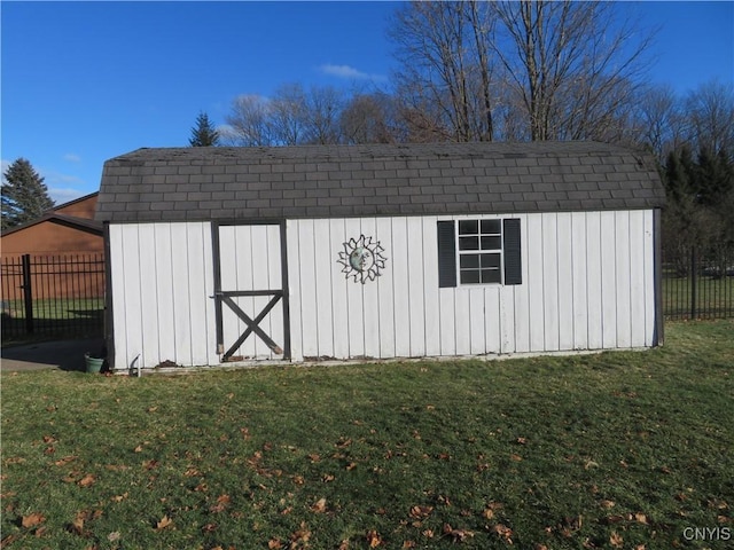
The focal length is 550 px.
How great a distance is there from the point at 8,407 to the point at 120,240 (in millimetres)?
2876

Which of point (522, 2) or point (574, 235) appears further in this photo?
point (522, 2)

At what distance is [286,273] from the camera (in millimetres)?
8672

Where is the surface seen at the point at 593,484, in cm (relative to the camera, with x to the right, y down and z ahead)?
(167, 155, 407)

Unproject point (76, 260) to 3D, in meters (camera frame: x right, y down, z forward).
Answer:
(-12.70, -0.63, 24.09)

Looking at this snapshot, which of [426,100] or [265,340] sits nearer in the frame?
[265,340]

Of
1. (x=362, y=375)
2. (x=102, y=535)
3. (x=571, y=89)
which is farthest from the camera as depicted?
(x=571, y=89)

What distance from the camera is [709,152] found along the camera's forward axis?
38562 mm

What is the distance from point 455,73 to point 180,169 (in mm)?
22667

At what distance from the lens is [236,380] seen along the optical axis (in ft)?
25.5

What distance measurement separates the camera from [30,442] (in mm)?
5285

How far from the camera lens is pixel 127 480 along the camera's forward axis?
4.34m

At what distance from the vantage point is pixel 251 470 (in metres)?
4.49

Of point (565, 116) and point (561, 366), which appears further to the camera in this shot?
point (565, 116)

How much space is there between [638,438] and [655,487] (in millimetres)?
1059

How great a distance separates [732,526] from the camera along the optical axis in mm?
3432

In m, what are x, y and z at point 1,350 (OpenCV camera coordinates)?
(-7.32, 1.51, 11.05)

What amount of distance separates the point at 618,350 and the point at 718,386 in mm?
2348

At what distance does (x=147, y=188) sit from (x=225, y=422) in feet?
14.6

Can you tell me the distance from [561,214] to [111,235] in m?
7.11

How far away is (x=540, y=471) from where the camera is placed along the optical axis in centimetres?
432

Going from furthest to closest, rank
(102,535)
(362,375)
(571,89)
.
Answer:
1. (571,89)
2. (362,375)
3. (102,535)

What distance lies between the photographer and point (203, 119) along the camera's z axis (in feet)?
156
